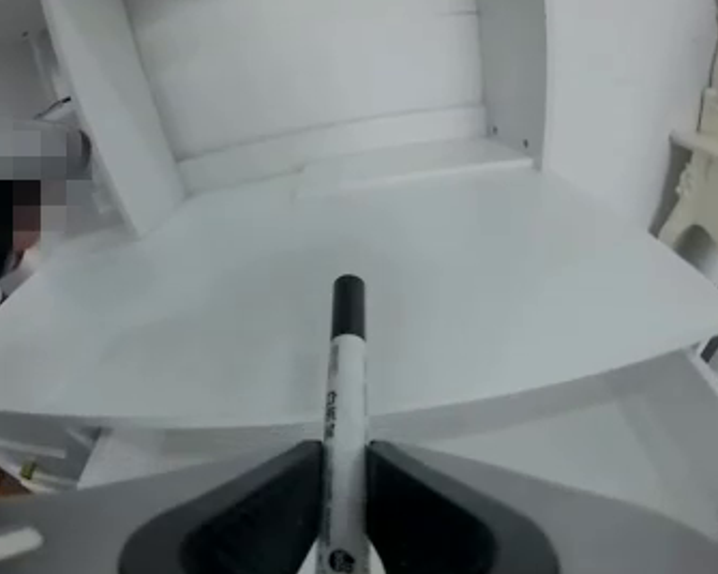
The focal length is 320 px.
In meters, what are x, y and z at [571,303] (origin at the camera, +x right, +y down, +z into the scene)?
(0.173, 0.013, 0.238)

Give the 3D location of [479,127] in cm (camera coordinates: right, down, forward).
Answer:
(26.2, -34.5, 64.0)

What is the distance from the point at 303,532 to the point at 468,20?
2.612 feet

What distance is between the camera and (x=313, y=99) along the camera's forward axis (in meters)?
0.610

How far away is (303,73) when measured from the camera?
57.8 centimetres

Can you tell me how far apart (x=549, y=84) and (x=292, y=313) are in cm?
49.0

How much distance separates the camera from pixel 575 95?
58.7 cm

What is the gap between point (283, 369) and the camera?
22.6 centimetres

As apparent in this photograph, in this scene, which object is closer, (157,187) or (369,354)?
(369,354)

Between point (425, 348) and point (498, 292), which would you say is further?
point (498, 292)

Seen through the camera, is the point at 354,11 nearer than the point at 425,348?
No

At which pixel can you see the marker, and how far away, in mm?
(346, 433), 108 mm

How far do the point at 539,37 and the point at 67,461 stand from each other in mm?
840

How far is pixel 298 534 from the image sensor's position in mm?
83

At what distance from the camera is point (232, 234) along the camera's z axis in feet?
1.461

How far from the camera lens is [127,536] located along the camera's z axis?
0.041 metres

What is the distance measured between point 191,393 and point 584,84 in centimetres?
89.8

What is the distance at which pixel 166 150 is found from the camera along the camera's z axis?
60.3 centimetres
